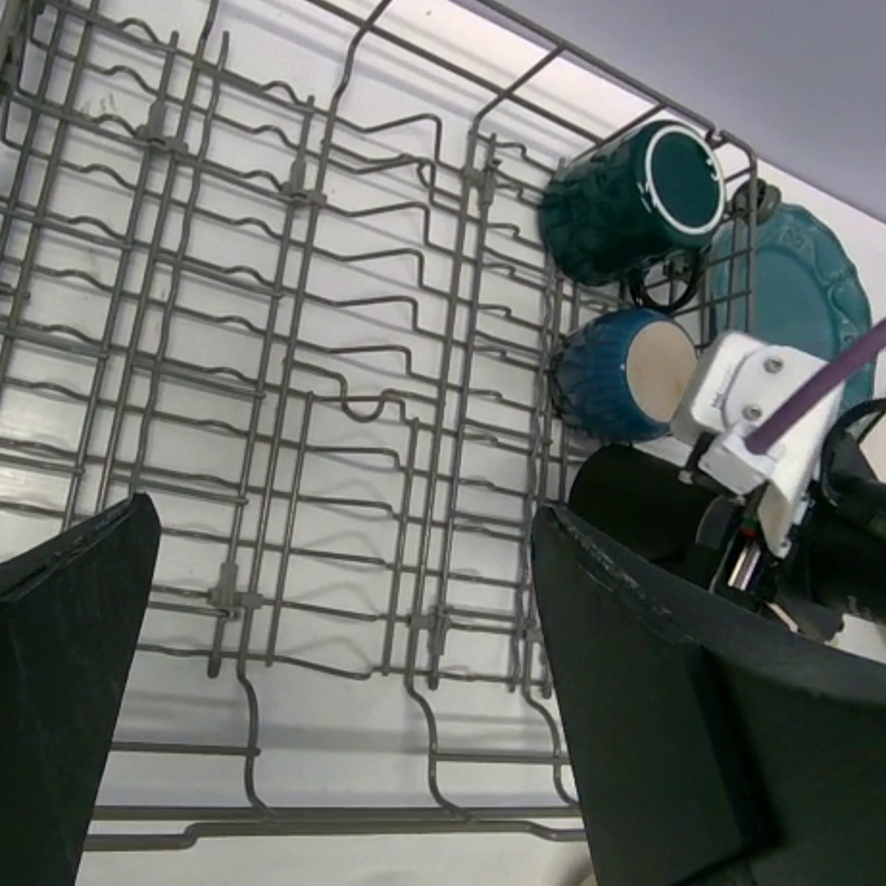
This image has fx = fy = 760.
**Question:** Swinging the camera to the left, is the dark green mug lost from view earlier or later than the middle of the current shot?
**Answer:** earlier

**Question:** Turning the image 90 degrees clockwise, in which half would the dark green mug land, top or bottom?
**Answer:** bottom

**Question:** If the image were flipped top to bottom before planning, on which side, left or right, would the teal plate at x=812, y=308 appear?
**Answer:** right

